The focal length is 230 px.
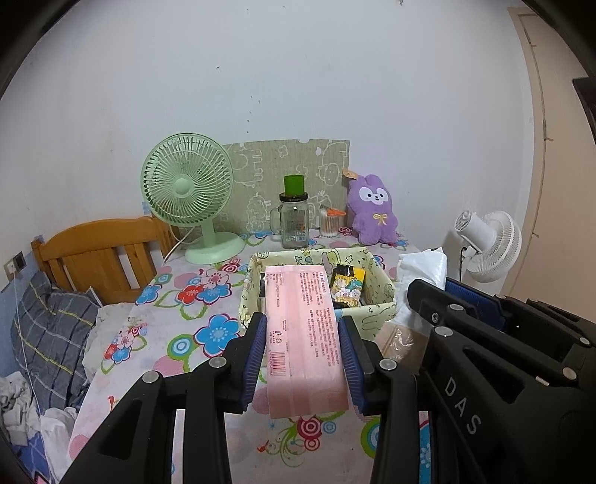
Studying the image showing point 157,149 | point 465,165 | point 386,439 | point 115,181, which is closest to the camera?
point 386,439

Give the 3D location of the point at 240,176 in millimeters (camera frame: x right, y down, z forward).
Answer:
(-178, -249, 632)

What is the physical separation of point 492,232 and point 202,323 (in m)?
0.914

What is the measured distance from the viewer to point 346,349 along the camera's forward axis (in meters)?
0.096

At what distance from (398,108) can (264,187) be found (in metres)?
0.508

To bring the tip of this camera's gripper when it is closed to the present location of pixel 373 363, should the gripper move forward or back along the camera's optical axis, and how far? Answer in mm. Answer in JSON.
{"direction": "back", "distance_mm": 53}

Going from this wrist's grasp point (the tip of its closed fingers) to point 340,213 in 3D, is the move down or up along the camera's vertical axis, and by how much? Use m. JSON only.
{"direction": "up", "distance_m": 0.164}

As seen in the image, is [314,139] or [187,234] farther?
[187,234]

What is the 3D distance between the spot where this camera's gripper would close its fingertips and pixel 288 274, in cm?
3.0

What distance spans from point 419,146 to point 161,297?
86.9cm

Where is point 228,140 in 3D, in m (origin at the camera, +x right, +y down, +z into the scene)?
(-0.209, -0.348, 0.576)

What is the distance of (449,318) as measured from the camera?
8.0 centimetres

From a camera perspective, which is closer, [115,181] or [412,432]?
[412,432]

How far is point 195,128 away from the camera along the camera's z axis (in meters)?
0.540

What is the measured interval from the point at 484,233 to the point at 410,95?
20.90 inches

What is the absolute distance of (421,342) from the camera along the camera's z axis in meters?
0.114

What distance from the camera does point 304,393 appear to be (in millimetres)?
96

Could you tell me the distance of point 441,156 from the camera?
65.4cm

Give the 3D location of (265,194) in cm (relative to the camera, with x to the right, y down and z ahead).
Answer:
(-10.6, -19.8, 66.9)

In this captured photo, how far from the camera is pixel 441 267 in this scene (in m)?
0.126

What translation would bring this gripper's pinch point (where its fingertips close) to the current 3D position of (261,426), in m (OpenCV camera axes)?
(-0.044, 0.155, 0.079)

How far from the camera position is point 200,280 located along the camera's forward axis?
481mm

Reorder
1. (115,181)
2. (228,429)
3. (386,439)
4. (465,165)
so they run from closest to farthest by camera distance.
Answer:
(386,439)
(228,429)
(115,181)
(465,165)

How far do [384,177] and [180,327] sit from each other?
2.304ft

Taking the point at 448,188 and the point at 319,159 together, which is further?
the point at 448,188

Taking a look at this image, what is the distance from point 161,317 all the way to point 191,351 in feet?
0.379

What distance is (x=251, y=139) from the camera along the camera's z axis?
1.918ft
